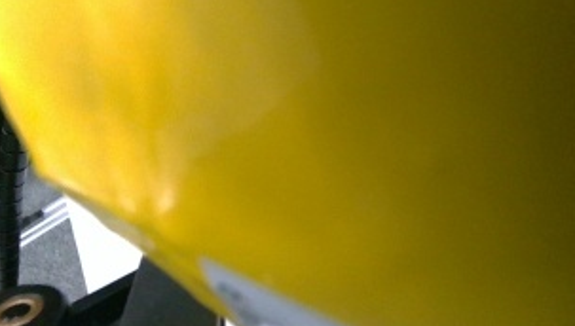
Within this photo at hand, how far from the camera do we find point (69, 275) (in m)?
1.086

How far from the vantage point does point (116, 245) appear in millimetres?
261

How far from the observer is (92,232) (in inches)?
10.71

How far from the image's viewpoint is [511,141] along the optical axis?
1.56 inches

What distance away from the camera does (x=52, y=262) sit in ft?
3.688

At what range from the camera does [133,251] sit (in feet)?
0.835

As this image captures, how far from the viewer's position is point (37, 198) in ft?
4.247

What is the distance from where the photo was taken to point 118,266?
250mm

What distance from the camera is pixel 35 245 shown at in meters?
1.175
